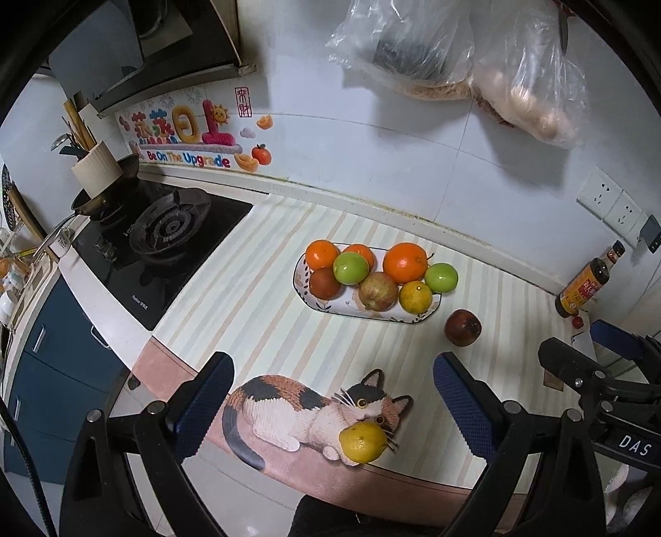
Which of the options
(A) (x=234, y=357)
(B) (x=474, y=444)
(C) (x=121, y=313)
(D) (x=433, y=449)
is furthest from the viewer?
(C) (x=121, y=313)

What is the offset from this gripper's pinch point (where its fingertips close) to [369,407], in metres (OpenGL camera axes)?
(0.059, -0.164, -0.230)

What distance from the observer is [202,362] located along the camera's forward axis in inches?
15.53

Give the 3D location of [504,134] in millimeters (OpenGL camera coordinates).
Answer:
(291, 248, -302)

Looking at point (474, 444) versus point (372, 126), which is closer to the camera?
point (474, 444)

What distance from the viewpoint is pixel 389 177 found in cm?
49.2

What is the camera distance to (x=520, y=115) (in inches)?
7.83

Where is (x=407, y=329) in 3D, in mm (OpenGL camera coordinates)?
(136, -88, -436)

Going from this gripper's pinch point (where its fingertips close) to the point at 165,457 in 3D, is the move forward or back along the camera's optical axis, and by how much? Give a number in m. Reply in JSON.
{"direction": "back", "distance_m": 0.087}

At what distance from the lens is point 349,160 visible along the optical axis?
1.630 feet

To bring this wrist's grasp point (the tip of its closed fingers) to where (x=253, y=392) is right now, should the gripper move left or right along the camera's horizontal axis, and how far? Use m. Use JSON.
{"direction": "left", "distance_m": 0.127}

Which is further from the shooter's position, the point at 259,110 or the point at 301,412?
the point at 259,110

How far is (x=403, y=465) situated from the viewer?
0.30m

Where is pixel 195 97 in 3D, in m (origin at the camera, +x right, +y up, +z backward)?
(-0.361, 0.484, -0.466)

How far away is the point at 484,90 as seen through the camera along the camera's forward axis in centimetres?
22.6

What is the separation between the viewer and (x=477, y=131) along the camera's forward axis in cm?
32.7

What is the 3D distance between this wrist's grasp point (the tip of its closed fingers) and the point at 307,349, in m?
0.30

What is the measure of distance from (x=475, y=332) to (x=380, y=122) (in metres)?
0.41

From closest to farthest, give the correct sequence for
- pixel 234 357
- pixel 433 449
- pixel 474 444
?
pixel 474 444 < pixel 433 449 < pixel 234 357

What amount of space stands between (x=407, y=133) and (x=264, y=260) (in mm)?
383

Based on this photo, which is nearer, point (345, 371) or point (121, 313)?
point (345, 371)

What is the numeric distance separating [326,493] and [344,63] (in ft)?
2.16

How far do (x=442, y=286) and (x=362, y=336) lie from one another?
0.536ft

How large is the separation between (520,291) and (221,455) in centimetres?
129.8

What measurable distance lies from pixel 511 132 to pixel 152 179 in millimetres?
1116

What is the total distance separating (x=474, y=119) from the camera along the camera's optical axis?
1.022 ft

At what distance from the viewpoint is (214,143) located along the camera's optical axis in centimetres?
58.9
